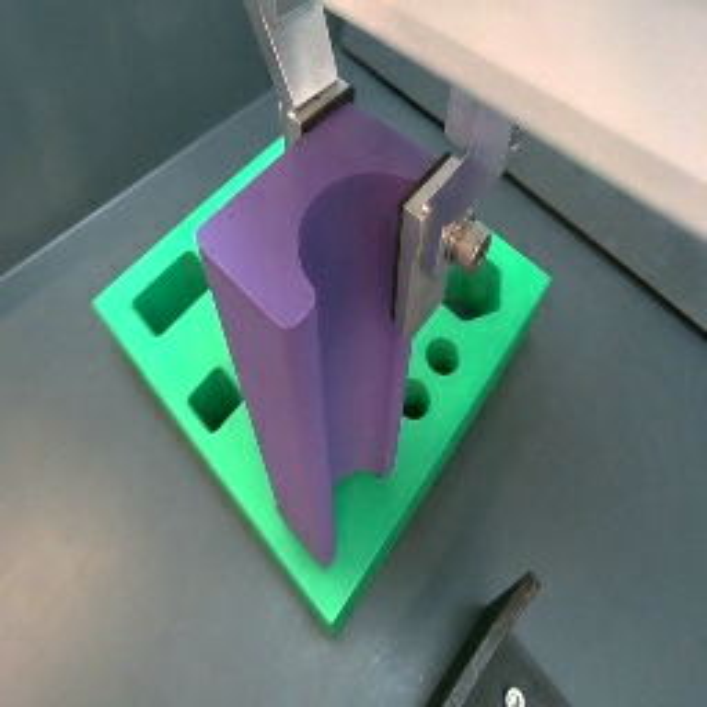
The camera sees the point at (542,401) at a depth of 12.6 inches.
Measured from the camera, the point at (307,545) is 8.5 inches away.
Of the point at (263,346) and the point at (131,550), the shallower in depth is the point at (263,346).
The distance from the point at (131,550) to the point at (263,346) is 8.9 inches.
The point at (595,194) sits 14.6 inches from the camera.
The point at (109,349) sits 13.4 inches from the camera.
